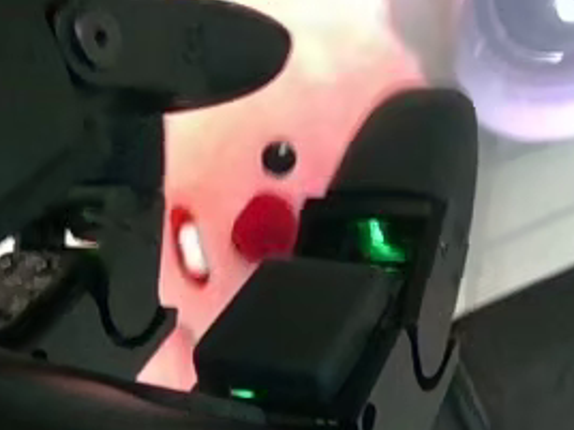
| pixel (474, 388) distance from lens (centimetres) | 85.0 |
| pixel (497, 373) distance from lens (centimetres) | 86.8 |
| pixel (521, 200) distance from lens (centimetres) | 49.6 |
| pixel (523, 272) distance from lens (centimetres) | 59.4 |
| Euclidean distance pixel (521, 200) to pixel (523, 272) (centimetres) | 11.3 |
